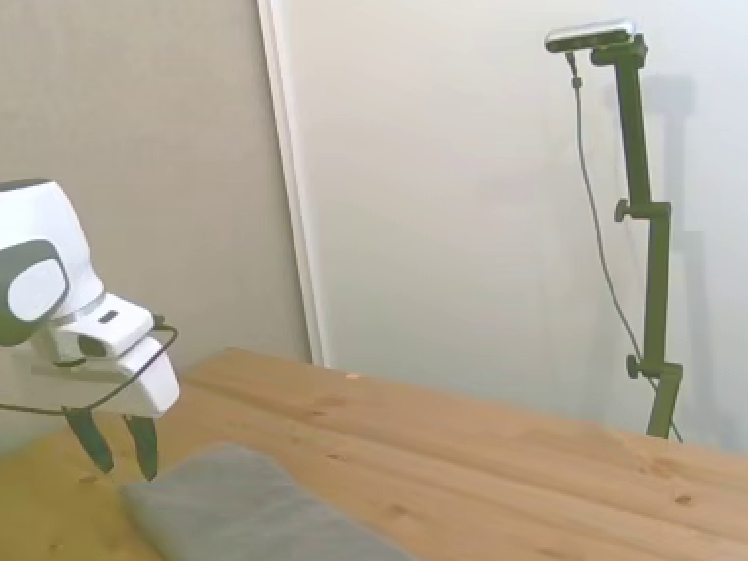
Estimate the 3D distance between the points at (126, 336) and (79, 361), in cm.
7.1
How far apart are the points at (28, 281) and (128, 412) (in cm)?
18.7
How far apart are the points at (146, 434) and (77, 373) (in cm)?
9.6
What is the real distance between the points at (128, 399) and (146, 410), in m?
0.023
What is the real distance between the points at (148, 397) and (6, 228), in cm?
20.5
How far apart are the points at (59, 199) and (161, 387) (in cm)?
20.6
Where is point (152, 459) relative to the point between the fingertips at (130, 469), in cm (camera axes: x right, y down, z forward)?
3.1, -1.8, -2.9
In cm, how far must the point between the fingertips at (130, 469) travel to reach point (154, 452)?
5.1
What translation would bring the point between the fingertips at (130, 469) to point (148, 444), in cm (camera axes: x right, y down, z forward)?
3.0, -3.8, -4.0
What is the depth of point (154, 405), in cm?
75.4
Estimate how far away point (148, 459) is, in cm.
82.6
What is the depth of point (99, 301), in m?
0.765
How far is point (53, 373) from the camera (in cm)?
81.7
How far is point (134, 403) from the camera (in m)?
0.768
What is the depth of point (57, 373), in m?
0.813
